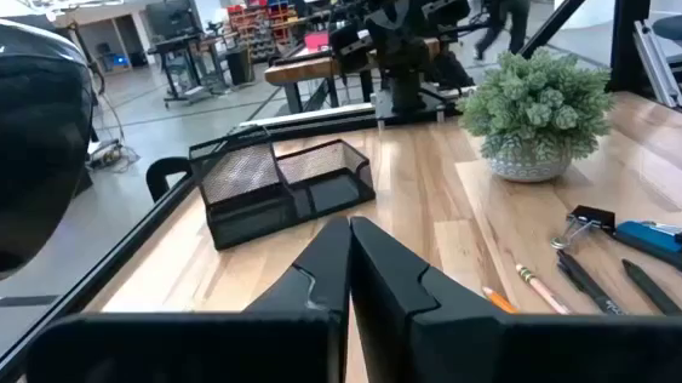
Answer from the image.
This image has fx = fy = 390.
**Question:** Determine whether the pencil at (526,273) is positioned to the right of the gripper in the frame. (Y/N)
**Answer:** Y.

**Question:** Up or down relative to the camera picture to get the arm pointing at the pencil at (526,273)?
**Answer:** Down.

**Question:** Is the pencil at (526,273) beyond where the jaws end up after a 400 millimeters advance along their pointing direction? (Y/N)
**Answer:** N.

